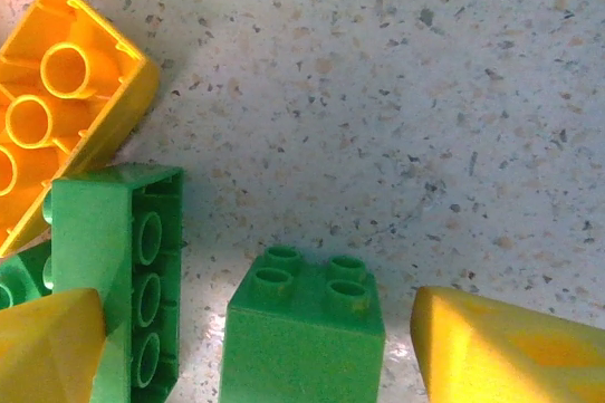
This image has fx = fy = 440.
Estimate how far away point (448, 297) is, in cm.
8.3
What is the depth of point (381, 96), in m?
0.11
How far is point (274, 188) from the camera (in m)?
0.12
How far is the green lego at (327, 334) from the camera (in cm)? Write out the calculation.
True size: about 3.1 cm
Endpoints: (225, 326), (384, 339)
Size in the image = sqrt((384 - 225)^2 + (339 - 326)^2) = 160 px
Depth = focal length * true size / size in the image = 440 * 3.1 / 160 = 8.5 cm
